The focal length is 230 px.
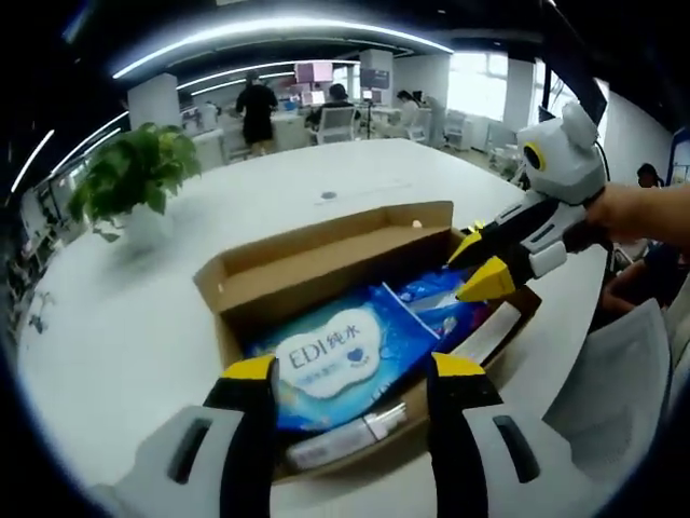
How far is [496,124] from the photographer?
11.276ft

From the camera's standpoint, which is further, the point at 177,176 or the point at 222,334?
the point at 177,176

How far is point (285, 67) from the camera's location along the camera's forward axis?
395.8cm

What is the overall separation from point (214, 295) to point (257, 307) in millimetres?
53

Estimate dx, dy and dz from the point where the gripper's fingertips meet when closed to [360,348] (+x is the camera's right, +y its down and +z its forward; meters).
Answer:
(0.009, 0.036, 0.082)

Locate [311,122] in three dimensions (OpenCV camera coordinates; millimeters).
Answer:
(-514, -1628, 2388)

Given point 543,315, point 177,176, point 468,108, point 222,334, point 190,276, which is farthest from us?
point 468,108

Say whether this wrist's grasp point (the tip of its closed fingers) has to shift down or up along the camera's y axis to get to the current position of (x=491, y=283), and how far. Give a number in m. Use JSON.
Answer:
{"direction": "up", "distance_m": 0.030}

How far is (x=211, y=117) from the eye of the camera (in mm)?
3650

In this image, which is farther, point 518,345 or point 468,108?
point 468,108

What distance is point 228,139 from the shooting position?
241.0 centimetres

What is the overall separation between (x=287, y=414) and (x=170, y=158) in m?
0.537

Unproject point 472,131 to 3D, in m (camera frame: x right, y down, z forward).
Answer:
(2.579, -2.720, 3.892)

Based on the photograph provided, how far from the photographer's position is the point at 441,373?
0.091 metres

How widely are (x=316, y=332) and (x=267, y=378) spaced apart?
0.137 metres

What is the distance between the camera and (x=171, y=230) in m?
0.448

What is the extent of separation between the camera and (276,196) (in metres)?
0.558

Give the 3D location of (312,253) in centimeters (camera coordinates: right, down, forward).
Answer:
(-6.2, -0.6, 33.8)

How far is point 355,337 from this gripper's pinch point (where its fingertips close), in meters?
0.094

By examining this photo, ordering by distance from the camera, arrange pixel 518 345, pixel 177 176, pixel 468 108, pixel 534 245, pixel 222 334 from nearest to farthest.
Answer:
pixel 534 245
pixel 222 334
pixel 518 345
pixel 177 176
pixel 468 108

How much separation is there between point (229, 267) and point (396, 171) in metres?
0.594

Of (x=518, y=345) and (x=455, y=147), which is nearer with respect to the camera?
(x=518, y=345)

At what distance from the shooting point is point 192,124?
3584 millimetres

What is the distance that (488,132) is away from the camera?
3.700m

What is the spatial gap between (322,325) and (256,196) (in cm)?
47.2

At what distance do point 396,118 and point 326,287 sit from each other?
3690mm

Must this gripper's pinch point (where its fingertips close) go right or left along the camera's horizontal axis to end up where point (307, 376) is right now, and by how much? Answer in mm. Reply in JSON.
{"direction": "left", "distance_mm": 40}
